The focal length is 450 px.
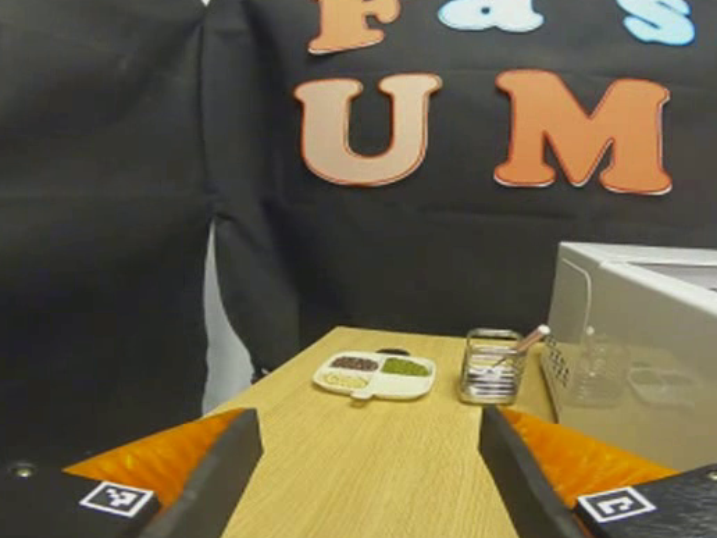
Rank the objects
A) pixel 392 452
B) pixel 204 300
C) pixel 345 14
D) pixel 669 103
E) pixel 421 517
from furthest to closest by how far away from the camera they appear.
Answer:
pixel 204 300 > pixel 345 14 > pixel 669 103 > pixel 392 452 > pixel 421 517

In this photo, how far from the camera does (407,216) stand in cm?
90.9

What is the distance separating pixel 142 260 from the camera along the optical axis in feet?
2.794

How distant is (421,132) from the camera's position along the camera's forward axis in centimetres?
87.1

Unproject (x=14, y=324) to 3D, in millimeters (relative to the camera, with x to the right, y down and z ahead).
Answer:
(-560, 113, 562)

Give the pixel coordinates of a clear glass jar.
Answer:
(491, 367)

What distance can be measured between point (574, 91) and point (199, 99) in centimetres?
90.5

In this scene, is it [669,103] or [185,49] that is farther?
[185,49]

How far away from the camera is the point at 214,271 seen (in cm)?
107.7

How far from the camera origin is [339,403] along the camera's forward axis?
0.541 meters

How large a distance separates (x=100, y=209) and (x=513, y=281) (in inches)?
32.97

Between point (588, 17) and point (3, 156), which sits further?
point (588, 17)

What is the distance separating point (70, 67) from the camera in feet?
2.041

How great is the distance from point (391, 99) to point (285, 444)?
77.9 centimetres

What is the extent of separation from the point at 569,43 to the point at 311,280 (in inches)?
33.34

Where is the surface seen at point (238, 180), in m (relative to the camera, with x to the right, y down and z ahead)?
(-0.298, -0.247, 1.049)

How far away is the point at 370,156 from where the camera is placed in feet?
2.994

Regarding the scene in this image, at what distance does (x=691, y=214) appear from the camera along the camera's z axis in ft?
2.418
